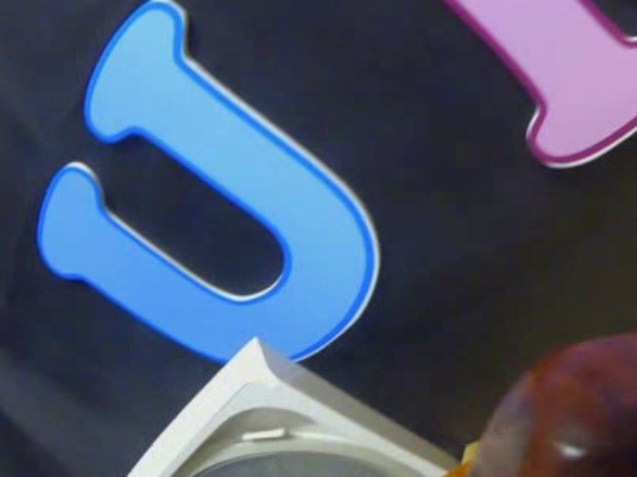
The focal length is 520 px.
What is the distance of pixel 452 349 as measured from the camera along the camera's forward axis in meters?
0.447

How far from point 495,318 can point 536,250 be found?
91 mm

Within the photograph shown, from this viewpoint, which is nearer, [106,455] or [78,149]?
[78,149]

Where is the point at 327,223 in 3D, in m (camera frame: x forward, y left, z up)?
(0.363, -0.006, 0.012)

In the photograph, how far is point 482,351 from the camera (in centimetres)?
44.6

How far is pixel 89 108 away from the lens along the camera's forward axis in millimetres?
355

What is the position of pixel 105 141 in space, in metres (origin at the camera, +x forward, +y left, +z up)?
(0.369, 0.173, 0.082)

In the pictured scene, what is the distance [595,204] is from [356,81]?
191 mm

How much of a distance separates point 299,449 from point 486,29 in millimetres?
289

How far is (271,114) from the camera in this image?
1.064 ft

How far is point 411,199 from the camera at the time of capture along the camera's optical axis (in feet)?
1.126

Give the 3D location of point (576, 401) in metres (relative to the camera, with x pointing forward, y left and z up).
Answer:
(0.049, -0.028, -0.021)

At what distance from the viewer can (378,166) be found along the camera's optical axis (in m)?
0.331

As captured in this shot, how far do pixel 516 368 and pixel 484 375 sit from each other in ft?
0.108

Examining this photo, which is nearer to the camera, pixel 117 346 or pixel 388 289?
pixel 388 289

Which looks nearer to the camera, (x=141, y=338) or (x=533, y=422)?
(x=533, y=422)

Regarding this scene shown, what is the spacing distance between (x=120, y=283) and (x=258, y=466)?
25.9 centimetres

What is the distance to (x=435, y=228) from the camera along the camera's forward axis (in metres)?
0.355

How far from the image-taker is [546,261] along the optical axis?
0.359 m

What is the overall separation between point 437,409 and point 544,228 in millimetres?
287

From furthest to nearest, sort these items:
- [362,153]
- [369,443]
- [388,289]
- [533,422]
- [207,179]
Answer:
[388,289]
[207,179]
[362,153]
[369,443]
[533,422]

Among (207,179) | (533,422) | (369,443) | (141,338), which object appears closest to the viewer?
(533,422)

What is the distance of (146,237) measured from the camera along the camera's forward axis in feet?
1.368
